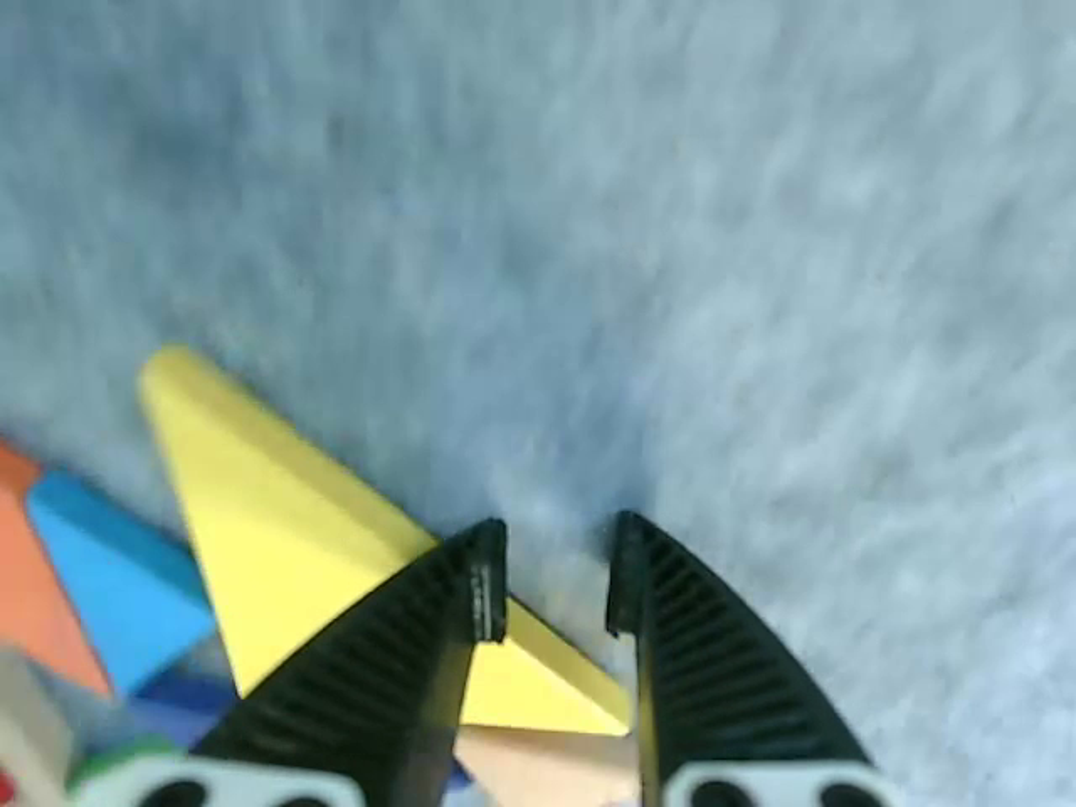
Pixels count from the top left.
<question>Which direction word would guide someone correctly about where the blue triangle at column 131, row 584 is relative to the yellow triangle at column 293, row 537, right or left?</question>
<answer>left</answer>
<question>Suppose someone pokes the blue triangle at column 131, row 584 so it slides left in the picture; does it go toward the centre or away from the centre of the frame?</question>
<answer>away from the centre</answer>
<question>To centre the yellow triangle at column 293, row 537, which direction would be counterproductive to pan, left or right?</question>
<answer>right</answer>
